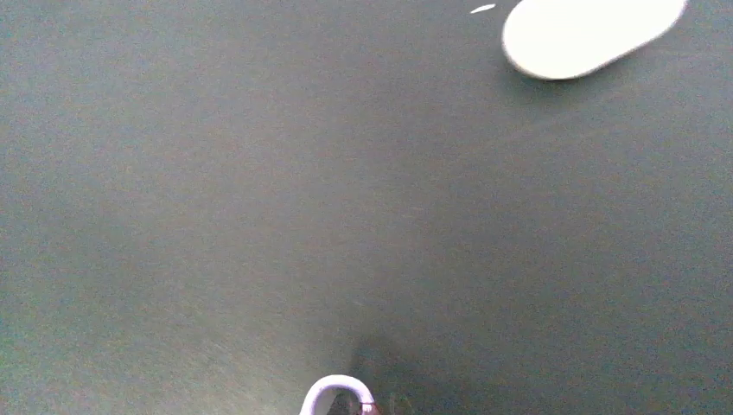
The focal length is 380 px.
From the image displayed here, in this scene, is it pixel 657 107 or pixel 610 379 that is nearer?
pixel 610 379

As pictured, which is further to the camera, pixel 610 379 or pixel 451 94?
pixel 451 94

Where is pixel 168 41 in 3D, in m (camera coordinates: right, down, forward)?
(-0.106, -0.091, 0.202)

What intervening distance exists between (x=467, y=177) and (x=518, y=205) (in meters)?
0.02

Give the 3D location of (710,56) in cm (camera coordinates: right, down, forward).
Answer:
(14.7, -6.4, 15.6)

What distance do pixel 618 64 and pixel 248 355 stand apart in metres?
0.20

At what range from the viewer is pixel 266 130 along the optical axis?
0.567 ft

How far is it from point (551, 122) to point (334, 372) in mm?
132

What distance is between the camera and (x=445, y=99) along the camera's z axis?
0.17m

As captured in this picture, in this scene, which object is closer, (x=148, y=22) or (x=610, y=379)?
(x=610, y=379)

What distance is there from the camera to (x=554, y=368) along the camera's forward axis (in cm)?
12.4

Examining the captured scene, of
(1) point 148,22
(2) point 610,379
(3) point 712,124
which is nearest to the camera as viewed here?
(2) point 610,379

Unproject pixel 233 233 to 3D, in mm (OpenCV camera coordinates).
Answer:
(-54, 11, 157)

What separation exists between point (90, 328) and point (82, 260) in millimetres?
31

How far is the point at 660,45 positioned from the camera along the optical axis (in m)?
0.16

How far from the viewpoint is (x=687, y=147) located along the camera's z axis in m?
0.14

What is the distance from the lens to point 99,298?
0.506 ft

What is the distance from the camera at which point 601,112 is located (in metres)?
0.15

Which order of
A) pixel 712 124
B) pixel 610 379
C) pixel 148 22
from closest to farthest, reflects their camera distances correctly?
pixel 610 379, pixel 712 124, pixel 148 22

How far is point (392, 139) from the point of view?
162 mm

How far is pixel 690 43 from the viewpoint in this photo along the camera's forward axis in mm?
159

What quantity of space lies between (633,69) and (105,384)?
25.0 cm

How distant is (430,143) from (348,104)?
4.3cm
